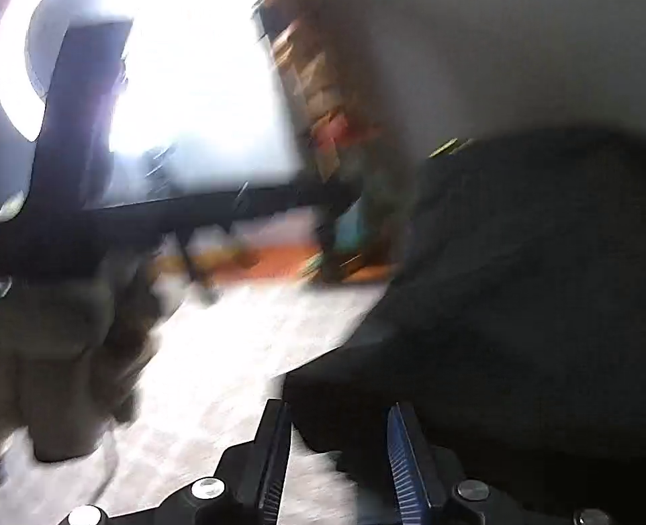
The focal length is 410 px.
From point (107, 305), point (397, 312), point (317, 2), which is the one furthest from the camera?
point (317, 2)

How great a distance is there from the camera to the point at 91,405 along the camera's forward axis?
176 millimetres

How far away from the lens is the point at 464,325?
0.20 meters

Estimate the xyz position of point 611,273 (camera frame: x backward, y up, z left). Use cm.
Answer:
(-17.7, -0.2, -15.0)

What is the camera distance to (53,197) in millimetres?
146

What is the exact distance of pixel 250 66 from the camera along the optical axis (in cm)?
43.5

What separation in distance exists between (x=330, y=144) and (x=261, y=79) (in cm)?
13.4

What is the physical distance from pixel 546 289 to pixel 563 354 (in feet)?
0.16

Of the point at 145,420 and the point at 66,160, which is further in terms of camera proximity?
the point at 145,420

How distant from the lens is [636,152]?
0.698ft

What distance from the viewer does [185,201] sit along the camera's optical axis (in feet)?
0.55

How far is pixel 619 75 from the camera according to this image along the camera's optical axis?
0.969ft

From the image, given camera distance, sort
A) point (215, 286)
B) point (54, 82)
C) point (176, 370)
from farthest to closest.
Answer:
point (215, 286) > point (176, 370) > point (54, 82)

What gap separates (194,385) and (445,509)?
14.60 inches

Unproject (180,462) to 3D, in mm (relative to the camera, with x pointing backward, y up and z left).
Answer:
(-313, -171, 125)

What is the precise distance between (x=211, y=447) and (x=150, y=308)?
182mm

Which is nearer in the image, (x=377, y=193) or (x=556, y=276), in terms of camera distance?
(x=556, y=276)

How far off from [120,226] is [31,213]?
1.65 inches

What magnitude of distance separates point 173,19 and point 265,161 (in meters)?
0.22

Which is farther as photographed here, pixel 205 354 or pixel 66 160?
pixel 205 354

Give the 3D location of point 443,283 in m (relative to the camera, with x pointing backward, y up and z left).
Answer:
(-0.233, -0.012, -0.070)

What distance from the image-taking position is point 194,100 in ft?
1.56

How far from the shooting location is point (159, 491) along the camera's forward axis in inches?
11.44
